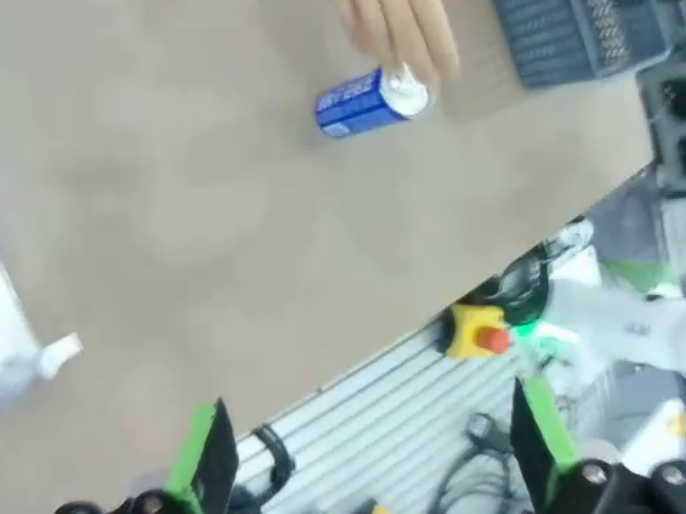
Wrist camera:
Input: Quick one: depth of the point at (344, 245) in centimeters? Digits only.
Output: 54
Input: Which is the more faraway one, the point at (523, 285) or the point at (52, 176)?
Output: point at (523, 285)
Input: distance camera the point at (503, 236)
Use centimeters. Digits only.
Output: 64
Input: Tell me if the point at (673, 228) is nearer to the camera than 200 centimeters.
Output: Nope
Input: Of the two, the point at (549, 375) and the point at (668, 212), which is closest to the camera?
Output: point at (549, 375)
